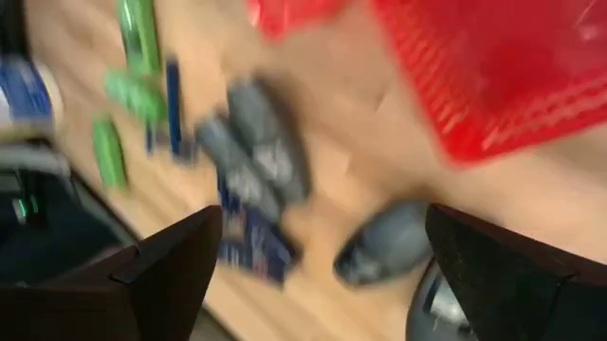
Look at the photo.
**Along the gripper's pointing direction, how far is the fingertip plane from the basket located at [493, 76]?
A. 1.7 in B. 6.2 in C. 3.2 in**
C

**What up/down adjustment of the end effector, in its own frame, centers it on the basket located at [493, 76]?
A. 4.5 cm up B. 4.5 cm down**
A

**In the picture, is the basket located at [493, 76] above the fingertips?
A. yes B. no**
A

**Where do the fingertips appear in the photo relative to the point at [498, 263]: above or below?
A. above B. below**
A

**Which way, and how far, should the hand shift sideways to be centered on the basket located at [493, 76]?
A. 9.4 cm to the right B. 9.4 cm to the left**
A

